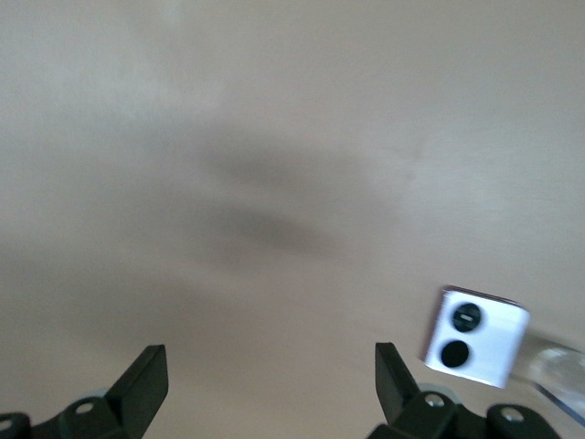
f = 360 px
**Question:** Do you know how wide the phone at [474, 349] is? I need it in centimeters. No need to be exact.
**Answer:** 8 cm

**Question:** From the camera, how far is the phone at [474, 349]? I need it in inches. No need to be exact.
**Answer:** 14 in

